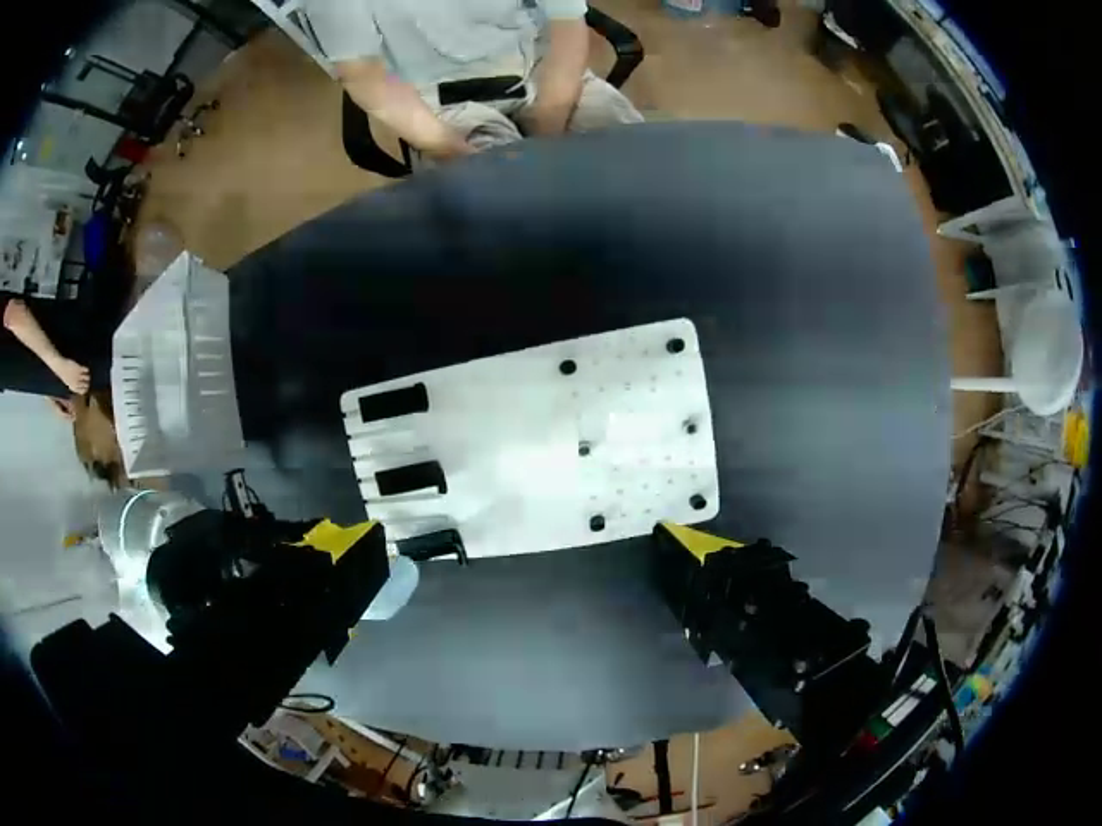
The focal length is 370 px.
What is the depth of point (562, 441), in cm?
26.7
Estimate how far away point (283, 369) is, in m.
0.307
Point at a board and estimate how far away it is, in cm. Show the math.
Position in the image: (569, 432)
Endpoints: (515, 351), (553, 549)
Apparent size = √((553 - 515)² + (549 - 351)²) = 202 px
Real size ≈ 15.8 cm
Distance = focal length × real size / apparent size = 370 × 15.8 / 202 = 28.9 cm
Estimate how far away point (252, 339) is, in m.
0.313
